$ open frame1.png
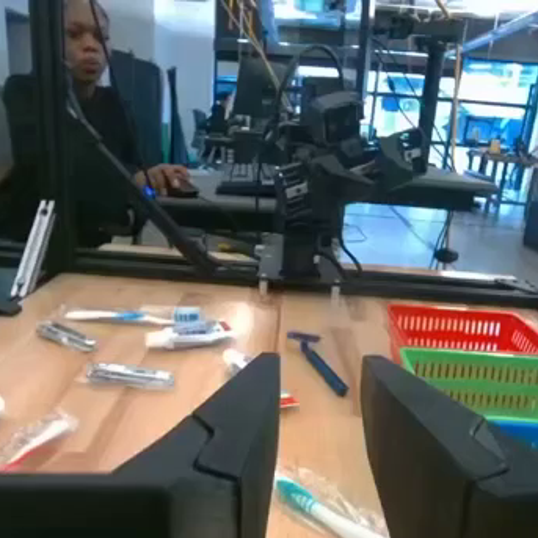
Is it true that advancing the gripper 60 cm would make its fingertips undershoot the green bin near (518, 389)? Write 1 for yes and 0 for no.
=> 0
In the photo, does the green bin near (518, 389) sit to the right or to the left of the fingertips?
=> Right
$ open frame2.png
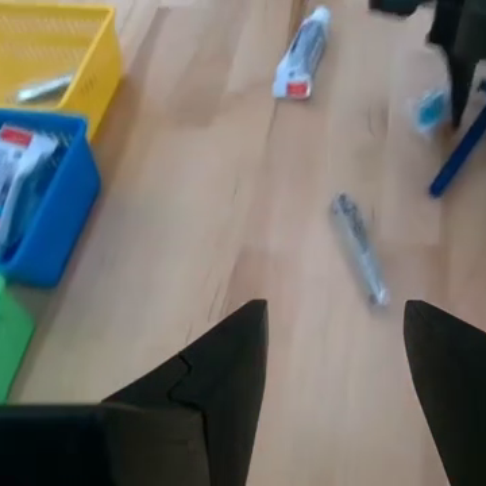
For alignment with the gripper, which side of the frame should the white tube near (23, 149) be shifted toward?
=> Right
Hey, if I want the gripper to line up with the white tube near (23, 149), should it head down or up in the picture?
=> Up
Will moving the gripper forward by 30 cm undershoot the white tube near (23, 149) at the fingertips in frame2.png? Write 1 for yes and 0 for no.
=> 0
